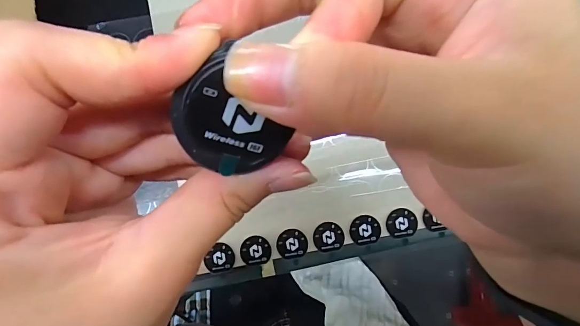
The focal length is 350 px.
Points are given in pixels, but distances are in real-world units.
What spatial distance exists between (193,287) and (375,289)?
0.679ft

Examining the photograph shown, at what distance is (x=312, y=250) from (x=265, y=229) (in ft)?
0.133

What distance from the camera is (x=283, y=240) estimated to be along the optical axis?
0.901 feet

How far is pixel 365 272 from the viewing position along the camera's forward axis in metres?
0.392

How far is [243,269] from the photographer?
276mm

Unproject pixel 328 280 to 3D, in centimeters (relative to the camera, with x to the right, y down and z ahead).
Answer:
(4.1, 12.5, 37.3)

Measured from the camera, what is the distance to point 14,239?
0.216 feet

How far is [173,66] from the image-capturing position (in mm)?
70

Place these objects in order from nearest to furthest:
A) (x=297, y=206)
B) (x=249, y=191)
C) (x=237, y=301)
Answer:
(x=249, y=191) → (x=297, y=206) → (x=237, y=301)

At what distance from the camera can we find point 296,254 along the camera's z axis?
0.275 metres

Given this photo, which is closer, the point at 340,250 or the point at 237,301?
the point at 340,250

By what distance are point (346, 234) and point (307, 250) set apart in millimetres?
32

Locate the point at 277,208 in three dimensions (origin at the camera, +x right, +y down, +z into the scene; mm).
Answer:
(-9, 35, 275)

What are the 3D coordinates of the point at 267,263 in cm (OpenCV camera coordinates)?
(-1.8, 7.9, 27.5)

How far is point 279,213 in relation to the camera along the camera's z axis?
275mm

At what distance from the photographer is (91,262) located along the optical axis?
7.6cm

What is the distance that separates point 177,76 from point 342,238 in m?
0.226

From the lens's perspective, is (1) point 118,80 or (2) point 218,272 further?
(2) point 218,272

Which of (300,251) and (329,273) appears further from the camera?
(329,273)

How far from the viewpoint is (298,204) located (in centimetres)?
27.5

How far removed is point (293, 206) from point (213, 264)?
0.077m

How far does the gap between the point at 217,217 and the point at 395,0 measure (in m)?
0.068

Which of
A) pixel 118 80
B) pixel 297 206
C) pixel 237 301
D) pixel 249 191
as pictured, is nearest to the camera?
pixel 118 80
